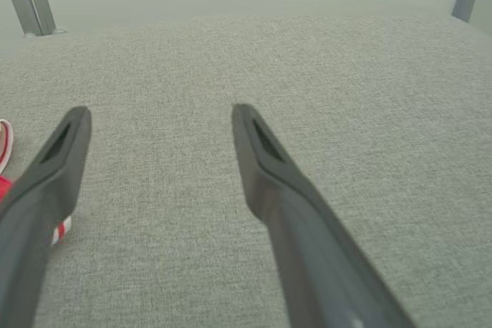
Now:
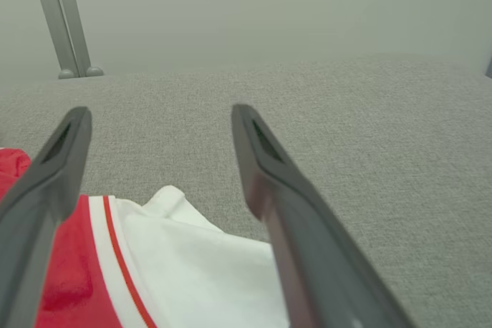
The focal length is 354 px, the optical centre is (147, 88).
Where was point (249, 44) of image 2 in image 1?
[219, 0]
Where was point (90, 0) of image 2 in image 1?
out of view
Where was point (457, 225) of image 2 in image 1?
[439, 155]
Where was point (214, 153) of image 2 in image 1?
[189, 100]
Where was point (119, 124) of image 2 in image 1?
[87, 77]
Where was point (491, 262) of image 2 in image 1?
[475, 188]
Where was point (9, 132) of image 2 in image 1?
out of view
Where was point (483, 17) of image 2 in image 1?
out of view
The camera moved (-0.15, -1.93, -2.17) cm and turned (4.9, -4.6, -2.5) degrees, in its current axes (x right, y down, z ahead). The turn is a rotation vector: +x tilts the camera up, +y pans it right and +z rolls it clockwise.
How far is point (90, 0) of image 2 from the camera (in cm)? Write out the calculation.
Match in image 1: out of view, so can't triangulate
Estimated depth ≈ 74.8 cm
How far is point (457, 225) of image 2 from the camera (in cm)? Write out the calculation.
Match in image 1: (439, 155)
Lens distortion: too large to triangulate
Estimated depth ≈ 21.2 cm
